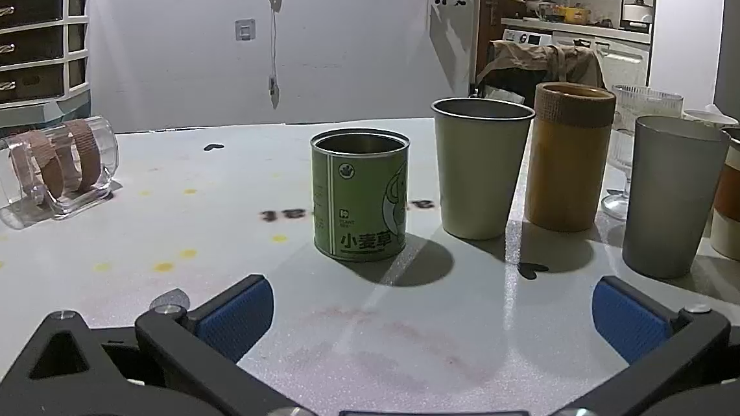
[request] Estimate the beige metal cup at (482, 136)'s real width, not how big it looks in the image. Roughly is fine.
[reply] 7cm wide.
[request] How wide is the green tin where the fingers would close on it? Roughly is fine.
[reply] Close to 7cm.
[request] The green tin — how long is it? Roughly is fine.
[reply] That's around 11cm.
[request] What's the biggest dimension of the beige metal cup at (482, 136)? Roughly is fine.
[reply] About 13cm.
[request] Would you say the grey metal cup at (677, 157) or the brown cylinder is farther from the camera?
[reply] The brown cylinder, it's more distant.
